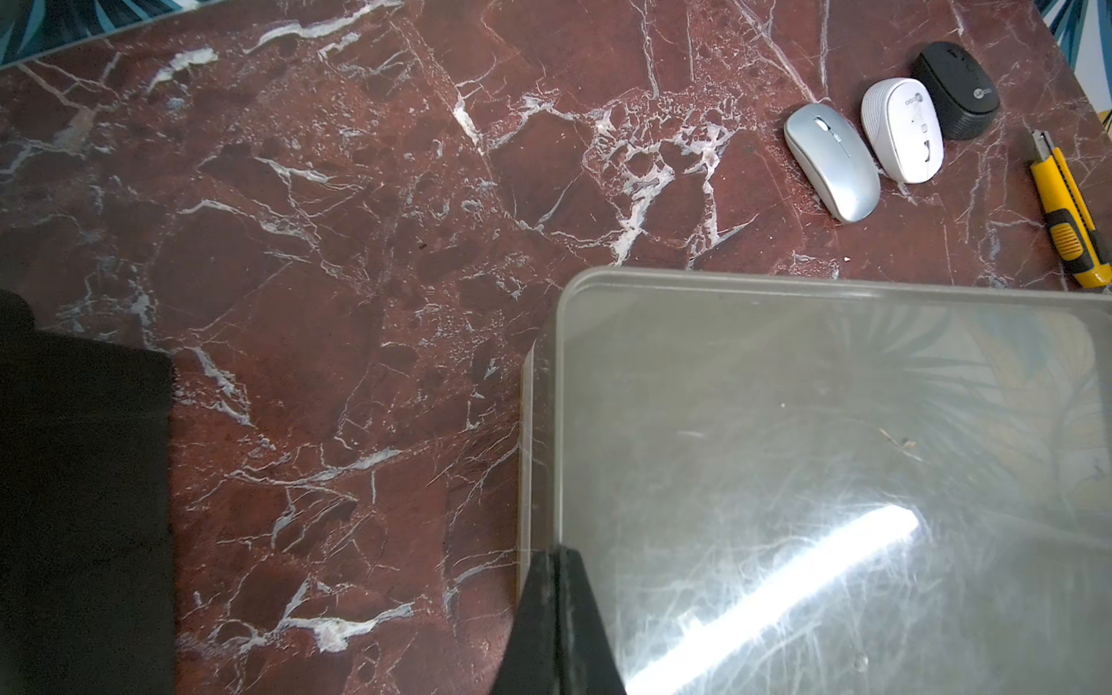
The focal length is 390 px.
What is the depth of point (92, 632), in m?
0.204
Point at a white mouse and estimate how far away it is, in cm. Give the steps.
Location: (897, 107)
Edges: (885, 80), (923, 181)
Apparent size = √((923 - 885)² + (181 - 80)²) = 108 px
Actual size ≈ 9.7 cm
Distance from the camera = focal length · actual size / apparent size = 390 · 9.7 / 108 = 35.0 cm
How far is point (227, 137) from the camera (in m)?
0.304
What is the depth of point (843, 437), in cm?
13.8
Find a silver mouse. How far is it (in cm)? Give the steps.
Location: (828, 148)
Edges: (801, 107), (870, 212)
Apparent size = √((870 - 801)² + (212 - 107)²) = 126 px
Actual size ≈ 11.1 cm
Distance from the camera = focal length · actual size / apparent size = 390 · 11.1 / 126 = 34.4 cm
